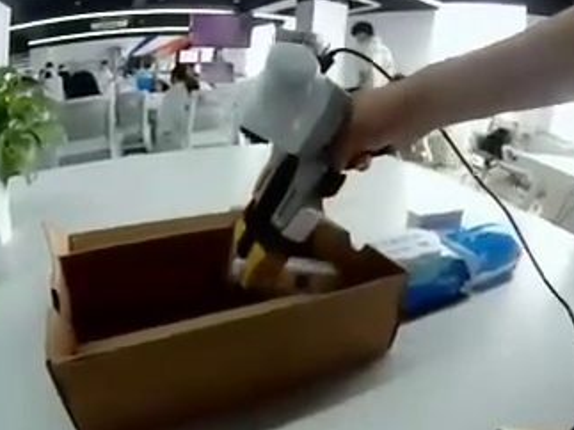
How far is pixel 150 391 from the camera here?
0.224 m

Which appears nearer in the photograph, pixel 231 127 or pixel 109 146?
pixel 109 146

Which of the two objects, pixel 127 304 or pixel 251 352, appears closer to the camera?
pixel 251 352

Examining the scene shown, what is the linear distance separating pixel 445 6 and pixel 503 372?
20.884 feet

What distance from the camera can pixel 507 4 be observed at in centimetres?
422.4

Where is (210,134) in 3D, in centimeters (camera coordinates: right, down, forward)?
(-53.1, -57.4, 256.7)

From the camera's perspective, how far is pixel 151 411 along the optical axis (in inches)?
9.08

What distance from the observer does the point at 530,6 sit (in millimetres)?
3913

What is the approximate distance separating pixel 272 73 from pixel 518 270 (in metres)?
0.509

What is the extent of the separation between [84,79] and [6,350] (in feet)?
8.514

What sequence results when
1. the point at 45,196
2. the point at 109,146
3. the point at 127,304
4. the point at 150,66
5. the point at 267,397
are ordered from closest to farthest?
the point at 267,397
the point at 127,304
the point at 45,196
the point at 109,146
the point at 150,66

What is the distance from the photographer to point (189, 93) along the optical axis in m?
2.397

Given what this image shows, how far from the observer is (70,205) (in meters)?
0.690

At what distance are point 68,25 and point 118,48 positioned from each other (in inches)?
43.31

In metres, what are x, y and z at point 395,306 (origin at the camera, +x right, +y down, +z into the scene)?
(0.096, 0.079, 0.317)

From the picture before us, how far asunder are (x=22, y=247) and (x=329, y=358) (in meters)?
0.523

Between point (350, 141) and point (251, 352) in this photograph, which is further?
point (350, 141)

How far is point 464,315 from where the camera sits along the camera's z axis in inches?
16.03

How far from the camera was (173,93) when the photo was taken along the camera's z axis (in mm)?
2526

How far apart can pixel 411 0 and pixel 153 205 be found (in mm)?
6320

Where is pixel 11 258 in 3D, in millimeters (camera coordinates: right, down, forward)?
(-433, 49, 474)

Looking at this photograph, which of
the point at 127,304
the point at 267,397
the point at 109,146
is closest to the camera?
the point at 267,397

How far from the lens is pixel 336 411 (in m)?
0.272
